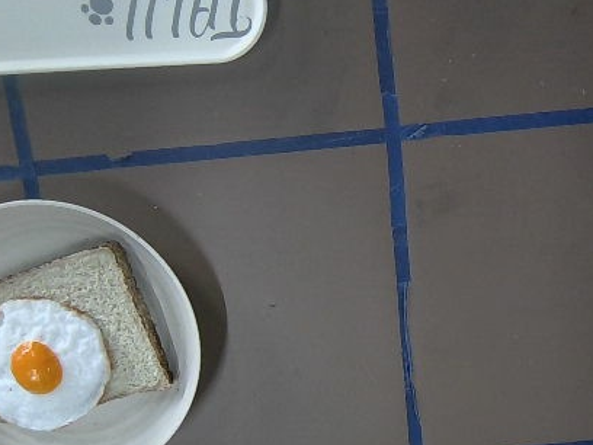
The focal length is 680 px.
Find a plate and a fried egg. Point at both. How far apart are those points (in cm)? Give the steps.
Plate: pixel (6, 239), depth: about 44.5 cm
Fried egg: pixel (41, 370), depth: about 44.8 cm
Offset across the image: about 8.9 cm
Depth offset = 44.8 - 44.5 = 0.3 cm
Distance = sqrt(offset across the image^2 + depth offset^2) = sqrt(8.9^2 + 0.3^2) = 8.9 cm
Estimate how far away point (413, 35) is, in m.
0.44
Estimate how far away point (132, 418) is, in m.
0.48
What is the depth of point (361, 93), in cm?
44.4
